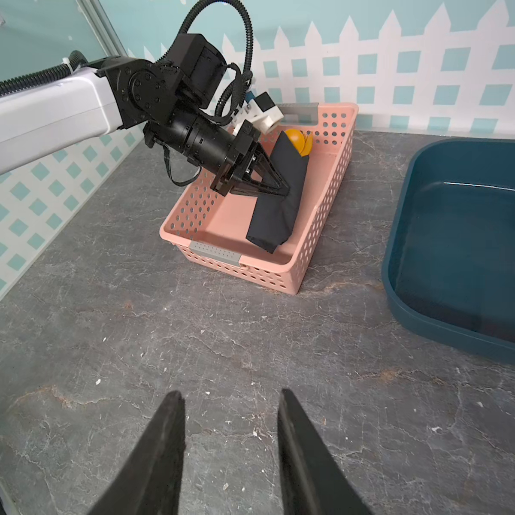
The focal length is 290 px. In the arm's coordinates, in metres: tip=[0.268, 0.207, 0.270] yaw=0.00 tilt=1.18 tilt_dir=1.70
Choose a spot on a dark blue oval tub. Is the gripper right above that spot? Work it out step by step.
Dark blue oval tub: at (496, 269)
Where the gripper would land: (307, 469)
Gap right in the image ≈ 0.244 m
Gap up in the image ≈ 0.166 m
Image right, in the arm's axes = (cos(yaw), sin(yaw)) = (cos(0.00), sin(0.00)) = (1.000, 0.000)
Image up, in the arm's axes = (-sin(yaw), cos(yaw)) = (0.000, 1.000)
Move = gap right × image right + gap up × image up = 0.244 × (1.000, 0.000) + 0.166 × (0.000, 1.000) = (0.244, 0.166) m
New position = tip + move = (0.268, 0.207) + (0.244, 0.166) = (0.512, 0.373) m
Distance to move = √(0.244² + 0.166²) = 0.295 m
Lined up (within 0.02 m)? 0.295 ≥ 0.02, so no
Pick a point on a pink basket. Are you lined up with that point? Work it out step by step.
Pink basket: at (204, 226)
Where the gripper would land: (307, 469)
Gap right in the image ≈ -0.116 m
Gap up in the image ≈ 0.326 m
Image right, in the arm's axes = (cos(yaw), sin(yaw)) = (cos(0.00), sin(0.00)) = (1.000, 0.000)
Image up, in the arm's axes = (-sin(yaw), cos(yaw)) = (0.000, 1.000)
Move = gap right × image right + gap up × image up = -0.116 × (1.000, 0.000) + 0.326 × (0.000, 1.000) = (-0.116, 0.326) m
New position = tip + move = (0.268, 0.207) + (-0.116, 0.326) = (0.152, 0.533) m
Distance to move = √((-0.116)² + 0.326²) = 0.346 m
Lined up (within 0.02 m)? 0.346 ≥ 0.02, so no
